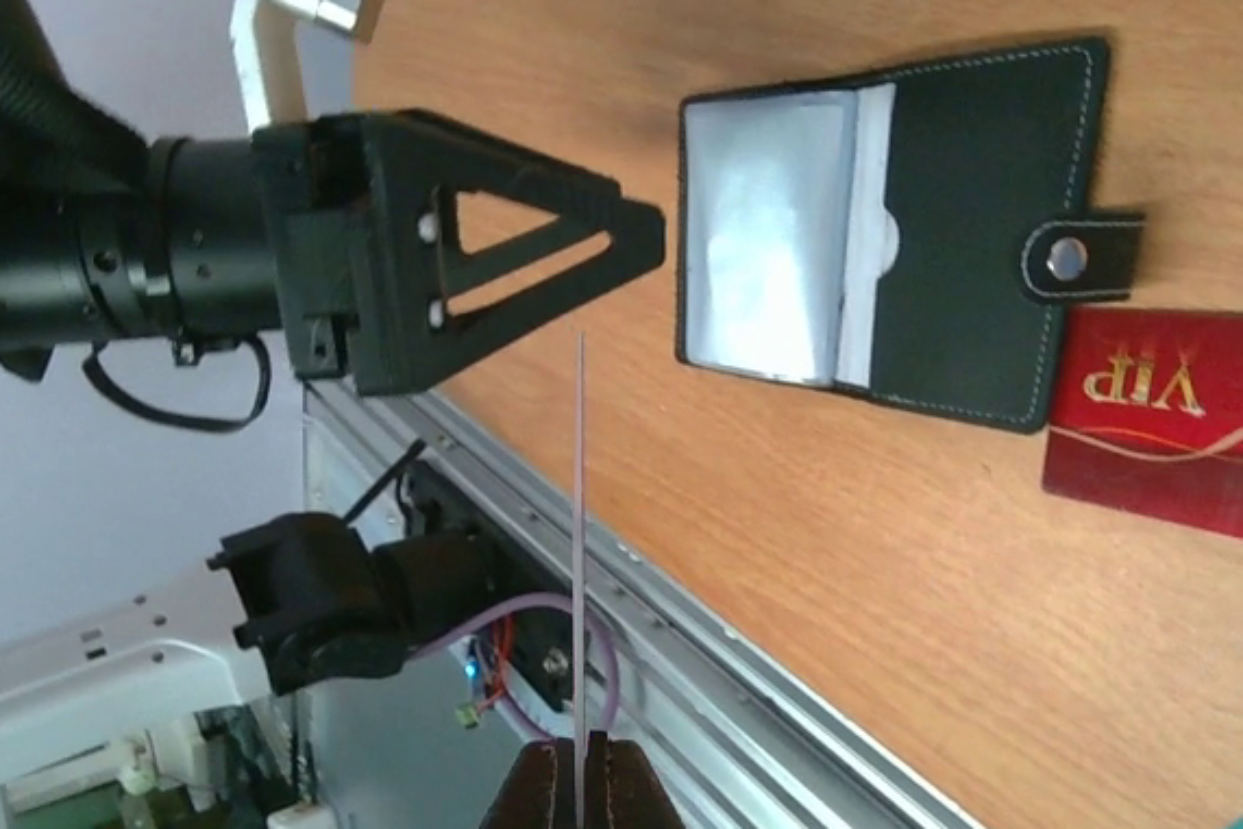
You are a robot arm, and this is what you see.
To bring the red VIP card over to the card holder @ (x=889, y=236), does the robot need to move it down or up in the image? Up.
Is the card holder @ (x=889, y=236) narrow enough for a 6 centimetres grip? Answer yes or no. No.
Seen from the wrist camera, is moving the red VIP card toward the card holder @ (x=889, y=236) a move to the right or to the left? Left.
